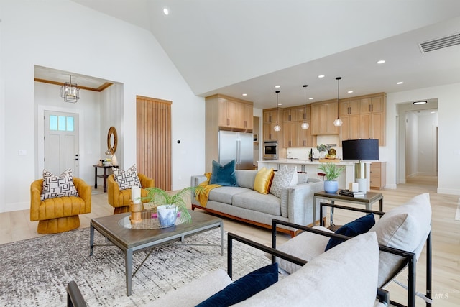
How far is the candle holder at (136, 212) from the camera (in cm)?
227.7
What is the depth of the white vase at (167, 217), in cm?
217.4
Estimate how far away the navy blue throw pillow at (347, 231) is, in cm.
147.6
